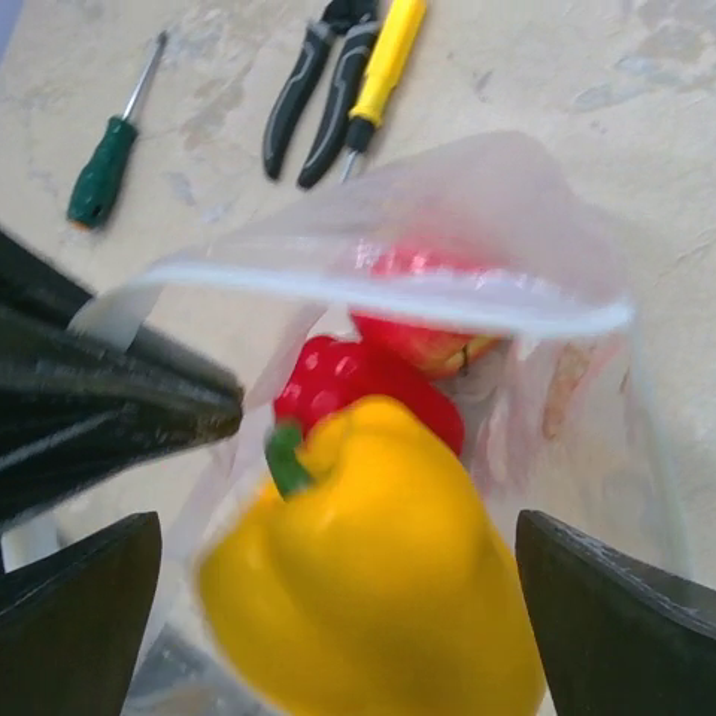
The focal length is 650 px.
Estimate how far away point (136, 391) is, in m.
0.134
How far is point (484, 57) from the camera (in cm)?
35.7
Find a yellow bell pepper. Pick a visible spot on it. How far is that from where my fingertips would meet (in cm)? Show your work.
Where the fingertips would meet: at (332, 526), depth ≈ 14.6 cm
Yellow bell pepper: at (364, 600), depth ≈ 13.4 cm
Ahead = object depth − fingertip depth = 13.4 − 14.6 = -1.2 cm
Right of the fingertips ≈ 0.7 cm
Down from the fingertips ≈ 1.3 cm
Total distance = √(ahead² + right² + down²) = √((-1.2)² + 0.7² + 1.3²) = 1.9 cm
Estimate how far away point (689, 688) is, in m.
0.073
